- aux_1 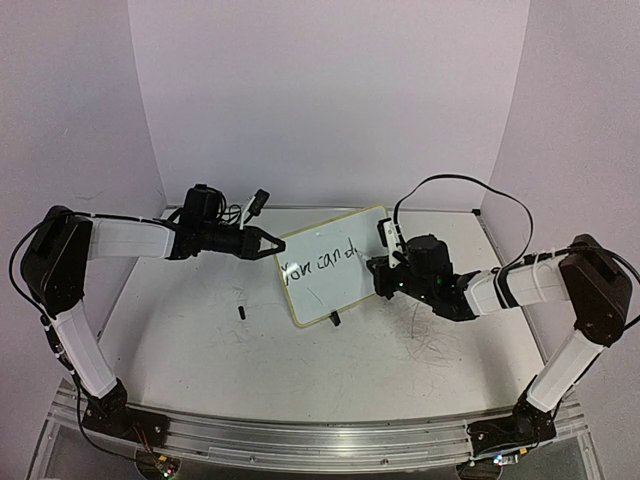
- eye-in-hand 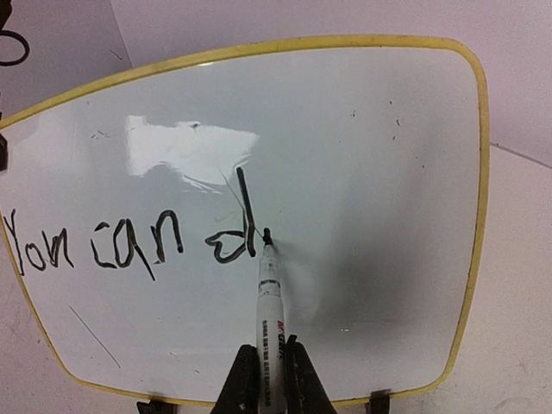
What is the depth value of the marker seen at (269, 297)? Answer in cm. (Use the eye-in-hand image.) It's roughly 10.5 centimeters from the lens.
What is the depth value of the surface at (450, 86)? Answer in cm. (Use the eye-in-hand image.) 10.4 centimeters or so.
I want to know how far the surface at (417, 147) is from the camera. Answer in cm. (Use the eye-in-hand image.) Roughly 11.3 centimeters from the viewpoint.
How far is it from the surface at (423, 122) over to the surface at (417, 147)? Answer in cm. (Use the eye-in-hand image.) Roughly 1.1 centimeters in a straight line.
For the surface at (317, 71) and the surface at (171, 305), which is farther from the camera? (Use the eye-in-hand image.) That would be the surface at (171, 305).
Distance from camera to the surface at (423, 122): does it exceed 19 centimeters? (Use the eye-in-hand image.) No
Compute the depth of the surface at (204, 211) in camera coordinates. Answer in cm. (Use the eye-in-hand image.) It's roughly 13.0 centimeters from the lens.
